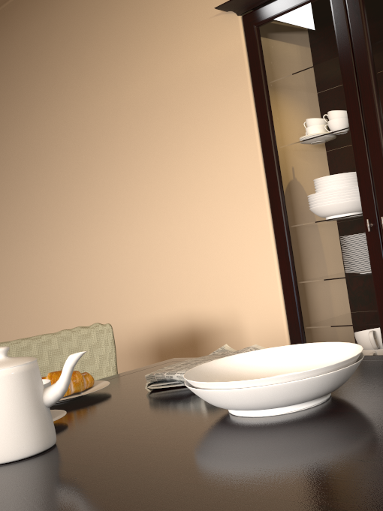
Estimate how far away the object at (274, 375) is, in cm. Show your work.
Edge pixels: (185, 383), (364, 357)
Physical span ≈ 28.3 cm
Apparent span = √((364 − 185)² + (383 − 357)²) = 181 px
Focal length ≈ 670 px
Depth = focal length × physical span ÷ apparent span = 670 × 28.3 ÷ 181 = 104.8 cm
